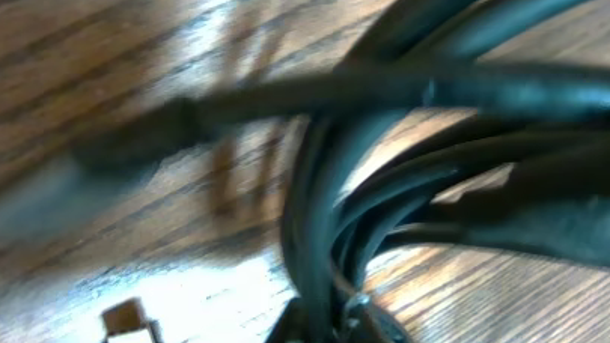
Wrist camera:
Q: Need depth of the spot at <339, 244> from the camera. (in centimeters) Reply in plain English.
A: From the lens, the spot at <339, 244> is about 10.5 cm away.
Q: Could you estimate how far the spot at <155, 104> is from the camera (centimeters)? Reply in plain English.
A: The camera sees the spot at <155, 104> at a depth of 8.9 cm.
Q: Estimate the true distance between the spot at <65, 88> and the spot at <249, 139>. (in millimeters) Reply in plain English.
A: The 3D distance between the spot at <65, 88> and the spot at <249, 139> comes to 33 mm.
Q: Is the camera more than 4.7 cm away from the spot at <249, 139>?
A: yes
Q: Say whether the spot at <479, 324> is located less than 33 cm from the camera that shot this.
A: yes
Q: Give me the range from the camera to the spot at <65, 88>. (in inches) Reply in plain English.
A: Along the camera's viewing axis, the spot at <65, 88> is 3.2 in out.
